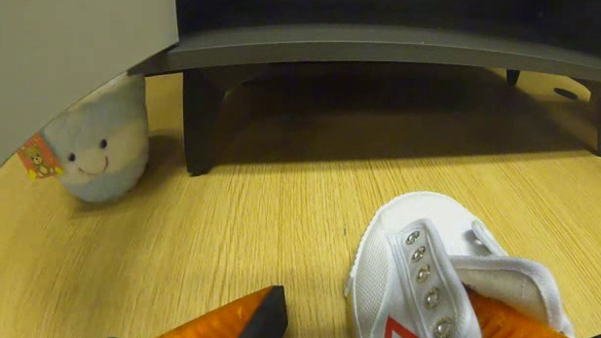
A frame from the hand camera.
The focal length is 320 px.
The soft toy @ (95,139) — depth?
Approx. 20.1 cm
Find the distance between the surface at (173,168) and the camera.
Approx. 29.2 cm
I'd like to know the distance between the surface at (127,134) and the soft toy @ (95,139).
Approx. 3.4 cm
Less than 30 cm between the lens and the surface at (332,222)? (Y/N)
Y
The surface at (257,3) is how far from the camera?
Approx. 39.9 cm
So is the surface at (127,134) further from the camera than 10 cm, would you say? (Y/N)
Y
